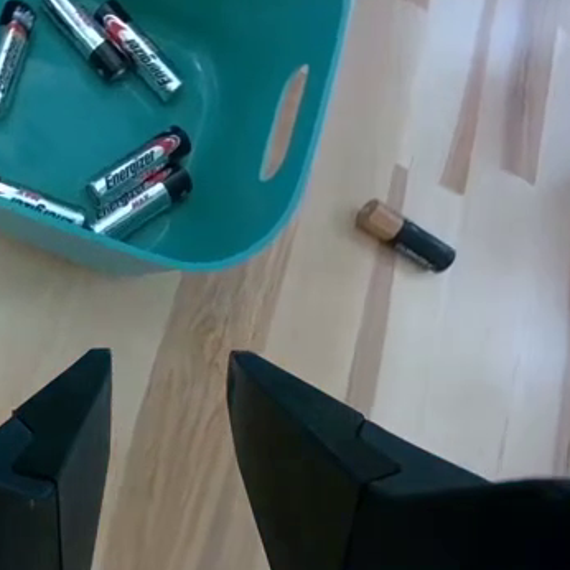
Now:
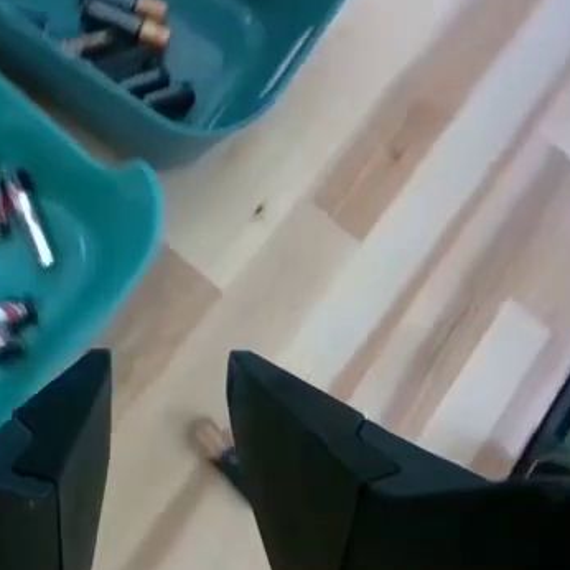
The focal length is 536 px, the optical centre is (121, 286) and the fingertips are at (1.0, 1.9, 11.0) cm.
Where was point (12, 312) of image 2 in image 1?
[167, 144]
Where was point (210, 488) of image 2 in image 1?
[393, 268]
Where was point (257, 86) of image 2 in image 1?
out of view
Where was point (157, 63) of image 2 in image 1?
out of view
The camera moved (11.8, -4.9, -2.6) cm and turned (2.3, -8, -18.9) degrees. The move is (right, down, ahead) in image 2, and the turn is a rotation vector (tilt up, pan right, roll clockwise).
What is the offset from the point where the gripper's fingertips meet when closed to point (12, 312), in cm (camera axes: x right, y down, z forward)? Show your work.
In image 1: (167, 144)
Lens distortion: small
With the camera's turn undone = (167, 144) rotated by (-2.3, 8, 18.9) degrees = (283, 198)
Disparity in x = 283 - 12 = 271 px
Pixels from centre = 283 - 121 = 162 px
Depth = (focal length · move right - pixels from centre · move ahead) / disparity = (536 · 11.8 - 162 · (-2.6)) / 271 = (6324.8 - (-421.2)) / 271 = 6746 / 271 = 24.9 cm
Right of the camera = (x - centre x) · depth / focal length = (12 - 121) · 24.9 / 536 = -5.1 cm
Down from the camera = (y - centre y) · depth / focal length = (312 - 286) · 24.9 / 536 = 1.2 cm
From the fingertips = (right, down, depth) - fingertips = (-5.1, 1.2, 24.9) - (1.0, 1.9, 11.0) = (-6.1, -0.7, 13.9) cm
Between the fingers? no
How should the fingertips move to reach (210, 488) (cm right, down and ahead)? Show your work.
In image 1: (393, 268)
Lens distortion: small
With the camera's turn undone = (393, 268) rotated by (-2.3, 8, 18.9) degrees = (481, 399)
Disparity in x = 481 - 210 = 271 px
Pixels from centre = 481 - 121 = 360 px
Depth = (focal length · move right - pixels from centre · move ahead) / disparity = (536 · 11.8 - 360 · (-2.6)) / 271 = (6324.8 - (-936)) / 271 = 7260.8 / 271 = 26.8 cm
Right of the camera = (x - centre x) · depth / focal length = (210 - 121) · 26.8 / 536 = 4.5 cm
Down from the camera = (y - centre y) · depth / focal length = (488 - 286) · 26.8 / 536 = 10.1 cm
From the fingertips = (right, down, depth) - fingertips = (4.5, 10.1, 26.8) - (1.0, 1.9, 11.0) = (3.5, 8.2, 15.8) cm
Between the fingers? no
